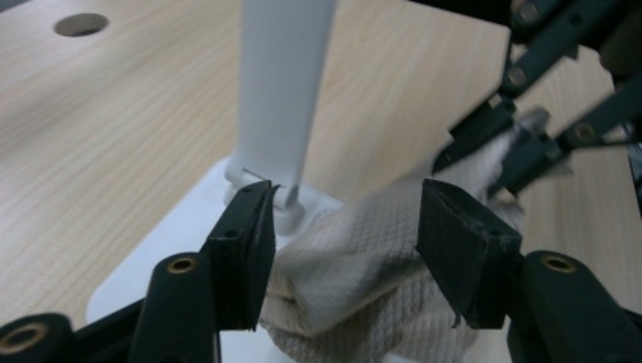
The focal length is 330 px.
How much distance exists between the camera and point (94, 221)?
0.197m

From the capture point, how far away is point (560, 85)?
33.6 centimetres

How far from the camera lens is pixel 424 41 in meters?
0.372

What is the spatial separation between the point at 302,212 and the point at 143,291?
0.089 metres

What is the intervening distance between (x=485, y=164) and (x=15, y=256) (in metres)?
0.241

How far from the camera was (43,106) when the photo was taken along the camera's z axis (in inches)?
10.10

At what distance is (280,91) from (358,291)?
87 mm

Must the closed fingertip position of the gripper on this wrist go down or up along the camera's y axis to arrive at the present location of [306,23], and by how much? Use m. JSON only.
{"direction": "up", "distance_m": 0.067}

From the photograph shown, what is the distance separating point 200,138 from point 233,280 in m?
0.198

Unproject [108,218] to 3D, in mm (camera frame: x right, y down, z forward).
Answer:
(-129, 22, 199)

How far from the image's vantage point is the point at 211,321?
0.053 metres

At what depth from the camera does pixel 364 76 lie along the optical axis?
31.7cm

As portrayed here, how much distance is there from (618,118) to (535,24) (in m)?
0.043

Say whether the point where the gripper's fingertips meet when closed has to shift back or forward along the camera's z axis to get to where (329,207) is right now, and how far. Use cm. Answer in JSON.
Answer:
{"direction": "forward", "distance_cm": 8.1}

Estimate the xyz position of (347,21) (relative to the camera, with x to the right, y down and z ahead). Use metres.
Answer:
(0.032, -0.189, 0.386)

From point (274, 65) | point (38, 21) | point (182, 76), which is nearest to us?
point (274, 65)

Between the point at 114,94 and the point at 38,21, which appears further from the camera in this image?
the point at 38,21

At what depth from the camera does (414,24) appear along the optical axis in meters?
0.396

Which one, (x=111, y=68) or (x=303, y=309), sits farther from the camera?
(x=111, y=68)

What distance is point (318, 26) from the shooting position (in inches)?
4.86

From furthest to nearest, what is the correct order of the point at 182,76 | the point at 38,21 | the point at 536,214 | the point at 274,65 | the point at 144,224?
the point at 38,21 > the point at 182,76 > the point at 536,214 > the point at 144,224 > the point at 274,65

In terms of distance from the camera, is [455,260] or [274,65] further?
[274,65]

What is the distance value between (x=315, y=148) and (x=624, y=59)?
0.576 ft

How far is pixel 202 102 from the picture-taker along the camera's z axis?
0.274 metres

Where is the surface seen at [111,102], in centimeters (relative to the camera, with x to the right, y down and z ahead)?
(-17.0, -6.5, 26.5)

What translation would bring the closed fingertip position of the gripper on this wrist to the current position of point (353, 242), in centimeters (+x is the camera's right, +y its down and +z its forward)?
(0.2, 1.5, 0.6)

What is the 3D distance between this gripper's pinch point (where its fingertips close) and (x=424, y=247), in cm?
3.1
